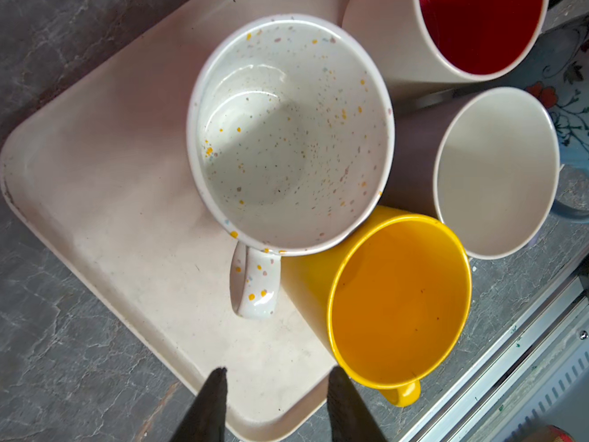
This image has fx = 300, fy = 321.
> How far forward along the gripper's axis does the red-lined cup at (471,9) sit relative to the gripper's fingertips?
16.2 cm forward.
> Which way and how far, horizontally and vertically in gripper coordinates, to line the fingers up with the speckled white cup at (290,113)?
To center the speckled white cup at (290,113) on the tool axis, the gripper moves 0.9 cm right and 5.5 cm up.
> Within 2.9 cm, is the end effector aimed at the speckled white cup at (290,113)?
No
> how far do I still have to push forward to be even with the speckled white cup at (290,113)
The speckled white cup at (290,113) is 14.0 cm ahead.
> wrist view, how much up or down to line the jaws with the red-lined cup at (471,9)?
Target offset 11.1 cm up.
